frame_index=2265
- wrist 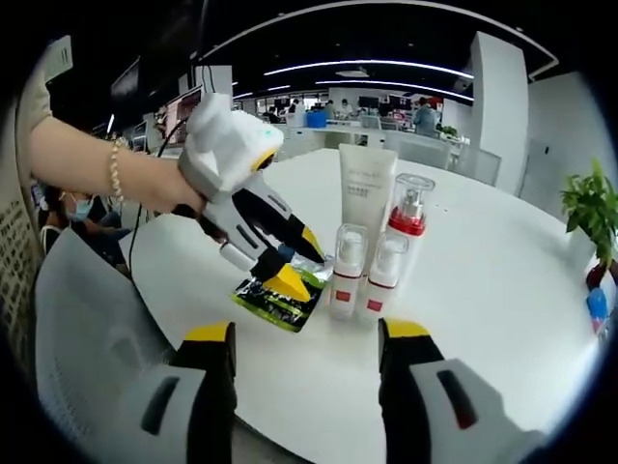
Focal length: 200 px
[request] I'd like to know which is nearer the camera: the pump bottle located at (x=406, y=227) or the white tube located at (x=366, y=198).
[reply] the pump bottle
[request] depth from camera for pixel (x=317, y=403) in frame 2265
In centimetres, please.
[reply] 14 centimeters
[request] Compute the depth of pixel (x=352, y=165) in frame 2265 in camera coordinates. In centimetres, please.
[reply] 19 centimeters
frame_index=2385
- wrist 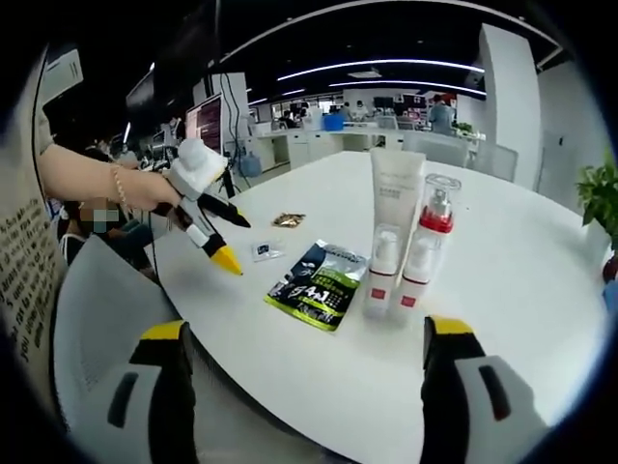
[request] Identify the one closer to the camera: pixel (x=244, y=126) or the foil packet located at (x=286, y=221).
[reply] the foil packet located at (x=286, y=221)
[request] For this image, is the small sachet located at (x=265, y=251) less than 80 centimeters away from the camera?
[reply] yes
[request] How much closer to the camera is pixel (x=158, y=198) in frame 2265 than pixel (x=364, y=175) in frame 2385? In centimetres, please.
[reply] 56 centimeters
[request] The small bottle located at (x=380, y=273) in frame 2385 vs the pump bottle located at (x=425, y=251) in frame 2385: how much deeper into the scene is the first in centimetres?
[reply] 3 centimeters
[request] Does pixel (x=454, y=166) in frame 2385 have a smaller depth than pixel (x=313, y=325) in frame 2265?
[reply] no
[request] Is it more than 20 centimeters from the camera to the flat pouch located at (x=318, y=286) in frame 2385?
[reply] yes
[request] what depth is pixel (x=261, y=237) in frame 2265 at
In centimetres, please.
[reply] 19 centimeters
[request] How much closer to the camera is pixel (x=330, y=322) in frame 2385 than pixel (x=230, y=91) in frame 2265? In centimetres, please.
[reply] 331 centimeters
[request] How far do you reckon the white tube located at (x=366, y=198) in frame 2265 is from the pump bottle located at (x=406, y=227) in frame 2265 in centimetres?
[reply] 5 centimeters
